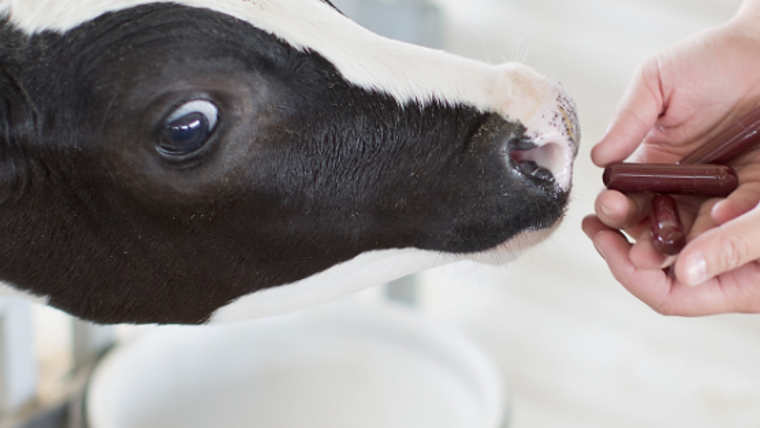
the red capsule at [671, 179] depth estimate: 129 cm
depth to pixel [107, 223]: 126 cm
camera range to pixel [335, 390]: 187 cm
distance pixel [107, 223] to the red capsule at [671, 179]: 31 cm
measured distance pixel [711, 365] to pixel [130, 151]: 81 cm
